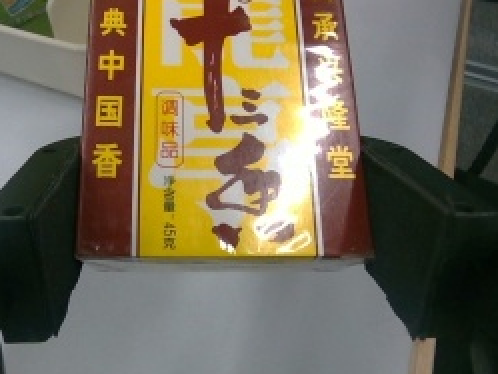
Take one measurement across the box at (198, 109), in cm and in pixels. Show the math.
True span ≈ 5.3 cm
Edges: (85, 109), (355, 109)
Apparent span = 355 − 85 = 270 px
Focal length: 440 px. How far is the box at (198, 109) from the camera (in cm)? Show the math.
Depth = focal length × true span / apparent span = 440 × 5.3 / 270 = 8.6 cm
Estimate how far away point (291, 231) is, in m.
0.079
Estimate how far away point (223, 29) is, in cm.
9.0
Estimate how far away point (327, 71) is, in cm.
8.8
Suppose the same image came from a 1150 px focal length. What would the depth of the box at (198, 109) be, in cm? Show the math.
Depth = focal length × true span / apparent span = 1150 × 5.3 / 270 = 22.6 cm
